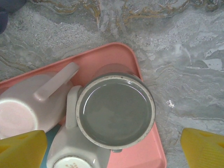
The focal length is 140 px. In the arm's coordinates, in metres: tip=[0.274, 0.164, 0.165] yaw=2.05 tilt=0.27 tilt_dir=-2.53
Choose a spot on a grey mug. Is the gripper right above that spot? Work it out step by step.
Grey mug: pixel (115, 112)
Spot straight below the gripper: (114, 114)
Error right in the image: about 0.001 m
Error up in the image: about 0.003 m
Image right, in the arm's axes = (cos(yaw), sin(yaw)) = (cos(2.05), sin(2.05)) = (-0.461, 0.887)
Image up, in the arm's axes = (-sin(yaw), cos(yaw)) = (-0.887, -0.461)
Move = error right * image right + error up * image up = 0.001 * (-0.461, 0.887) + 0.003 * (-0.887, -0.461) = (-0.003, 0.000) m
New position = tip + move = (0.274, 0.164) + (-0.003, 0.000) = (0.271, 0.164) m
Distance to move = sqrt((-0.003)^2 + 0.000^2) = 0.003 m
Lined up (within 0.02 m)? 0.003 < 0.02, so yes
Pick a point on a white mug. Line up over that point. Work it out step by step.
White mug: pixel (70, 154)
Spot straight below the gripper: (114, 114)
Error right in the image: about -0.046 m
Error up in the image: about -0.044 m
Image right, in the arm's axes = (cos(yaw), sin(yaw)) = (cos(2.05), sin(2.05)) = (-0.461, 0.887)
Image up, in the arm's axes = (-sin(yaw), cos(yaw)) = (-0.887, -0.461)
Move = error right * image right + error up * image up = -0.046 * (-0.461, 0.887) + (-0.044) * (-0.887, -0.461) = (0.060, -0.021) m
New position = tip + move = (0.274, 0.164) + (0.060, -0.021) = (0.334, 0.143) m
Distance to move = sqrt(0.060^2 + (-0.021)^2) = 0.064 m
Lined up before moving (within 0.02 m)? 0.064 >= 0.02, so no
